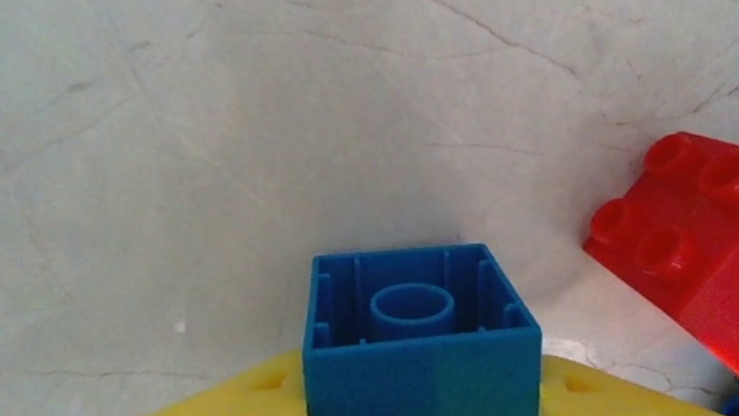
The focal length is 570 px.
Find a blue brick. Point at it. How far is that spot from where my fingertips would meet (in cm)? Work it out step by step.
Where the fingertips would meet: at (426, 388), depth ≈ 9.3 cm
Blue brick: at (445, 399), depth ≈ 7.4 cm
Forward = object depth - fingertip depth = 7.4 - 9.3 = -1.9 cm
Right of the fingertips ≈ 0.2 cm
Down from the fingertips ≈ -0.6 cm
Straight-line distance = sqrt(forward^2 + right^2 + down^2) = sqrt((-1.9)^2 + 0.2^2 + (-0.6)^2) = 2.0 cm
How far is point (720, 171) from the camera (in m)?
0.095
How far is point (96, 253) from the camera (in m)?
0.098
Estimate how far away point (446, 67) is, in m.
0.103
